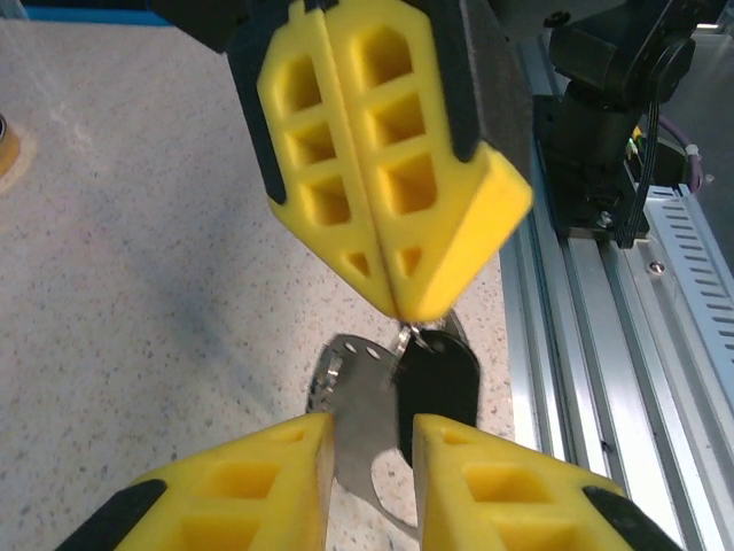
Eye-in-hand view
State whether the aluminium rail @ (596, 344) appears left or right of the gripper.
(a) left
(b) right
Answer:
b
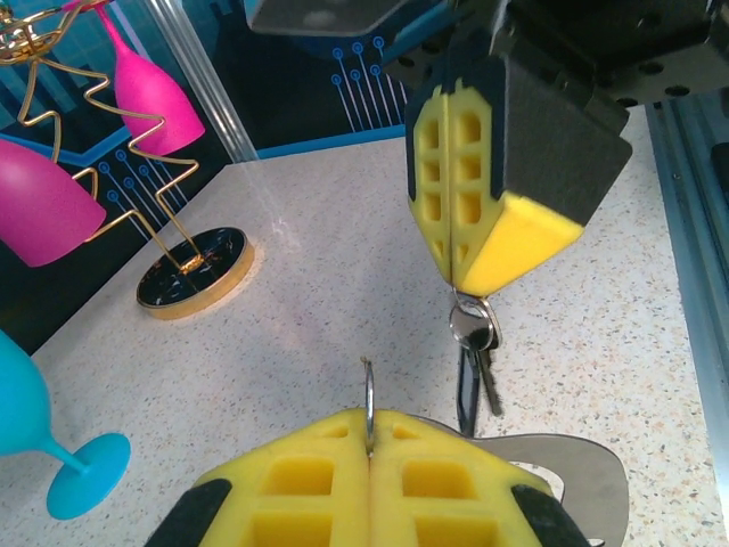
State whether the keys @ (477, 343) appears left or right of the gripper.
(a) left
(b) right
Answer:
b
